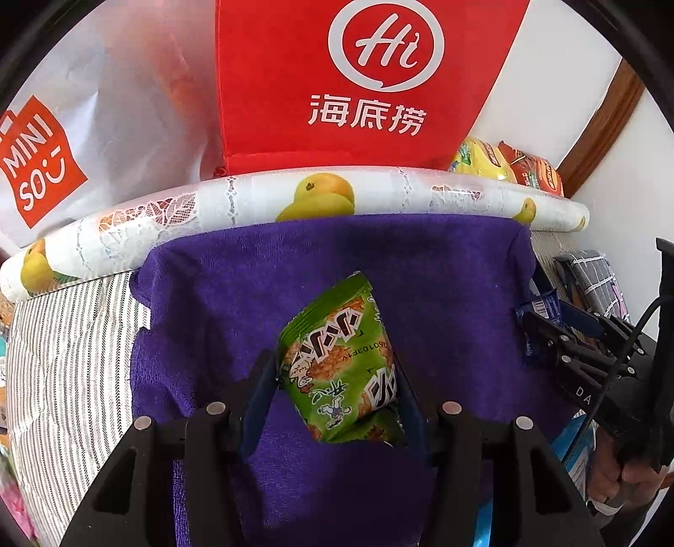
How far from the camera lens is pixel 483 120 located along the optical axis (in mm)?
284

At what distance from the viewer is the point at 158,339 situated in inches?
4.25

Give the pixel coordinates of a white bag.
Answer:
(84, 126)

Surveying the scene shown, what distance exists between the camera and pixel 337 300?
112 millimetres

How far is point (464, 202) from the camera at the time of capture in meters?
0.196

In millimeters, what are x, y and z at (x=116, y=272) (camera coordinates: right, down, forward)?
(-169, -16, 150)

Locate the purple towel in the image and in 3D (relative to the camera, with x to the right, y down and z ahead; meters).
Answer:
(421, 269), at (0.074, -0.018, 0.204)

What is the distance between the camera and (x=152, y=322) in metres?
0.113

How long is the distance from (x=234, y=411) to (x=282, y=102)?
0.186m

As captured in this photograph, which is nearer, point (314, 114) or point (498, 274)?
point (314, 114)

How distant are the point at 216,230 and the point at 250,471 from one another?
14.8cm

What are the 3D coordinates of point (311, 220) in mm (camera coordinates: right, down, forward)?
(-14, -48, 168)

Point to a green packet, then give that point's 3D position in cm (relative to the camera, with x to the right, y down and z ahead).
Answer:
(337,362), at (0.2, 2.6, 9.5)

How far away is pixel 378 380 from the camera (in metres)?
0.092

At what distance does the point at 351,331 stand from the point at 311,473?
0.303ft

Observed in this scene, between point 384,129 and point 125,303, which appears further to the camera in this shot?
point 384,129

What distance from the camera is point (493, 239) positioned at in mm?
218

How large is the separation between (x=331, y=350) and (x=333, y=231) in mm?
101

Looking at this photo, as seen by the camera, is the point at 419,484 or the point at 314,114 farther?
the point at 314,114

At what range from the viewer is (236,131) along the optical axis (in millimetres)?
156
